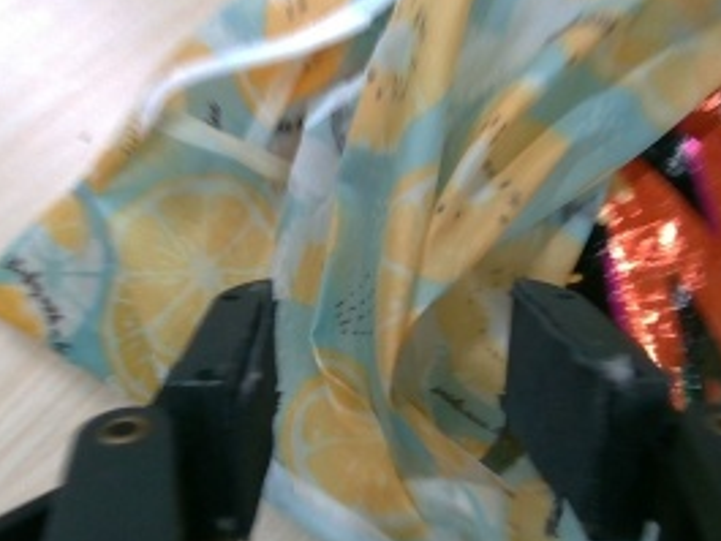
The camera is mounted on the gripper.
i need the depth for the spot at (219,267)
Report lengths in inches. about 8 inches
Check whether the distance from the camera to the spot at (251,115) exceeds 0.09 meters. yes
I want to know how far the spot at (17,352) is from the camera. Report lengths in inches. about 8 inches
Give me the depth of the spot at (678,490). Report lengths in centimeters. about 6 centimeters
